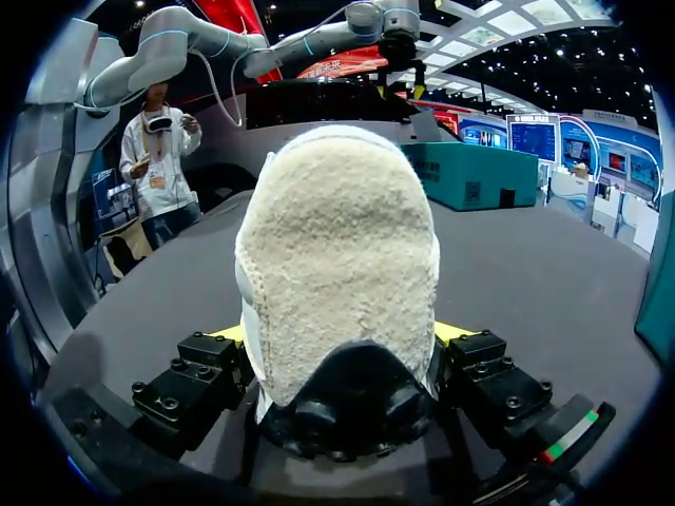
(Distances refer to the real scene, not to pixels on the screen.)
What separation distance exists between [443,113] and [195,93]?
5388 millimetres

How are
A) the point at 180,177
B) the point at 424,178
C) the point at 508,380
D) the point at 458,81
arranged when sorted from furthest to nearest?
the point at 458,81 → the point at 180,177 → the point at 424,178 → the point at 508,380

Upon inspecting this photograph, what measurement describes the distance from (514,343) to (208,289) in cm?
28.7

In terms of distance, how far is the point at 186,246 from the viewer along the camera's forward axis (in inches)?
13.27

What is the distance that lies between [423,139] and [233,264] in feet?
2.928

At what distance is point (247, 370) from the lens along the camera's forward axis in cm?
8.2

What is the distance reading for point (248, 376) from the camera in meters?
0.082

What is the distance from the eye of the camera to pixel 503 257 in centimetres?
22.3

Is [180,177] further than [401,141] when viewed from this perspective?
No

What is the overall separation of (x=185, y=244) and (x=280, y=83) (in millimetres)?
2590

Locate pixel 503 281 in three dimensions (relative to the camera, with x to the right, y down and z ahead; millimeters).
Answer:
(162, 39, 180)

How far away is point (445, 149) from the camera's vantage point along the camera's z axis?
0.411 meters

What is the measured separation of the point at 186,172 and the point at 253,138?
97.1 centimetres

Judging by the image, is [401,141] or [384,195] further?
[401,141]

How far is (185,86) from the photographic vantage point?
203.1cm

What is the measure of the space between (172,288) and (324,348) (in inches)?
10.18

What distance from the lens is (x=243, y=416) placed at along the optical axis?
0.277ft

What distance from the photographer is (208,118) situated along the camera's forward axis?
206.3 centimetres

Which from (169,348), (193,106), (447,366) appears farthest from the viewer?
(193,106)

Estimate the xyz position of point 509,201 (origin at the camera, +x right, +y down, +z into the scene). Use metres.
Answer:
(0.397, -0.097, 0.415)

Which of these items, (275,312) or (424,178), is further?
(424,178)

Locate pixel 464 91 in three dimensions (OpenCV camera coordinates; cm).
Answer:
(339.7, -421.4, 446.1)

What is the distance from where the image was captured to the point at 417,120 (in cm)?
82.6
